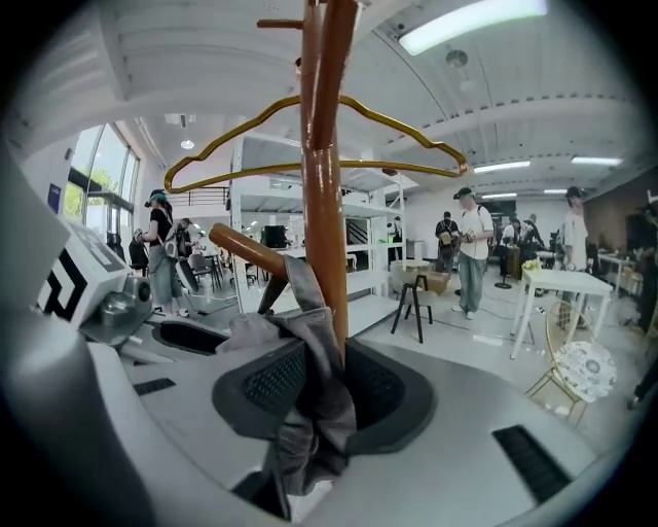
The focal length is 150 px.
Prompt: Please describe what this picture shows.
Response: A fisheye view from a gripper shows a brown wooden stand with a hanger and a grey cloth on it, in a bright indoor space with people, shelves and furniture in the background.

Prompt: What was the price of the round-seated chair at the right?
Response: The photo cannot show that.

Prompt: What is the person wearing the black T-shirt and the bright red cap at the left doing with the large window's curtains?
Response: There are no curtains visible on the large window at the left, and the person there is not wearing a bright red cap.

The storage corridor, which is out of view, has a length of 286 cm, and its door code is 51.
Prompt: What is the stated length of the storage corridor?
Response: The stated length of the storage corridor is 286 cm.

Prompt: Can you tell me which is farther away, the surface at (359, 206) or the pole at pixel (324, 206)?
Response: surface at (359, 206)

